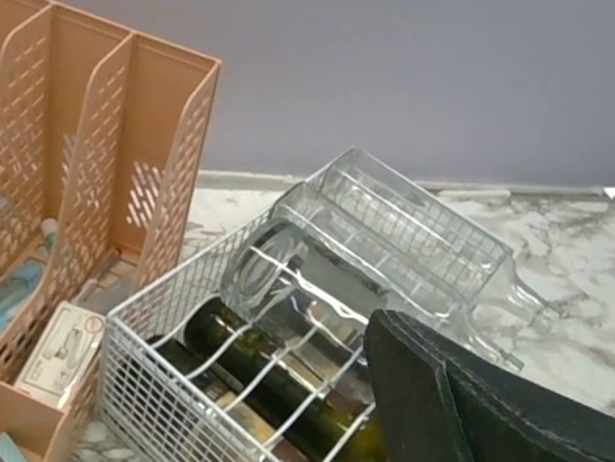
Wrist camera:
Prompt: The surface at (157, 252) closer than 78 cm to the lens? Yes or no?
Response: yes

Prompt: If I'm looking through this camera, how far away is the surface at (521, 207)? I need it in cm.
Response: 104.7 cm or so.

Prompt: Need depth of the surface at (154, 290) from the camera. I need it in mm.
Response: Estimated at 543 mm.

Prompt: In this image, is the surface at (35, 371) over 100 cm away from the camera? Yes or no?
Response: no

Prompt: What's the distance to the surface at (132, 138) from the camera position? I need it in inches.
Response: It's 25.2 in away.

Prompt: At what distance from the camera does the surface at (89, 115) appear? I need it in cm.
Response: It's about 54.1 cm away.

